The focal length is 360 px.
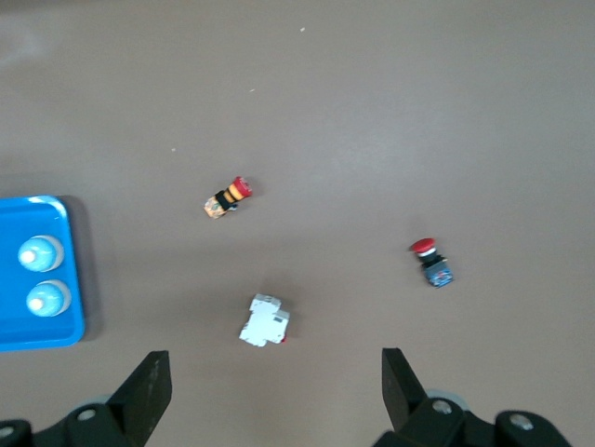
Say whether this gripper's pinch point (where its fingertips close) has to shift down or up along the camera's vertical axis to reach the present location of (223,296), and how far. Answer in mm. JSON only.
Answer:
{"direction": "down", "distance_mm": 66}

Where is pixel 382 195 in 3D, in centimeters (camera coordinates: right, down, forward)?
(14.0, -5.0, 60.6)

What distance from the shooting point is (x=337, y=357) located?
63.8 cm

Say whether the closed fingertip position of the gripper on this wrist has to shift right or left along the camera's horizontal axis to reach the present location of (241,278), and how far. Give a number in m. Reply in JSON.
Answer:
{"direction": "left", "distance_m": 0.091}

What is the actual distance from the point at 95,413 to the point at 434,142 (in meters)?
0.598

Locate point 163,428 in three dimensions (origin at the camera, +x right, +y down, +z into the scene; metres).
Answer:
(-0.254, 0.379, 0.663)

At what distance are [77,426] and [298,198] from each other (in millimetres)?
527

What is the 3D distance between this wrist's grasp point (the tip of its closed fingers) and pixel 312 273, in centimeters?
46.2

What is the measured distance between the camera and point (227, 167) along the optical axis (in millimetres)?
611

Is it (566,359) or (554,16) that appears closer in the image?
(554,16)

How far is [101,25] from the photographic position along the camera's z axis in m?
0.595

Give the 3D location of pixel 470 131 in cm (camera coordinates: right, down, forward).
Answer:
(28.3, -15.4, 59.0)

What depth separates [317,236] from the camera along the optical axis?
61.8 centimetres

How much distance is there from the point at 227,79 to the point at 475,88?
0.408 meters

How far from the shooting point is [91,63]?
602 mm

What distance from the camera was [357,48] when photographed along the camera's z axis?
584 mm

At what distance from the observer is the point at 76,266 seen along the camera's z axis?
0.639 m

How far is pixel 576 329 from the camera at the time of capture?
61.5 centimetres

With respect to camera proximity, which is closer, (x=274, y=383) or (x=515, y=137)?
(x=515, y=137)

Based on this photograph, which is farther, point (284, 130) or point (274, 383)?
point (274, 383)

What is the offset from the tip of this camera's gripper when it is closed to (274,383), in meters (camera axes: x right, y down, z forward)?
(-0.034, 0.225, 0.483)

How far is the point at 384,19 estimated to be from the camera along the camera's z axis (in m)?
0.578

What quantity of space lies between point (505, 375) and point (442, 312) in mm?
161

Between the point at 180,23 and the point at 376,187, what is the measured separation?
0.424 m

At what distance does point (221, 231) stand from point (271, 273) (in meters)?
0.112
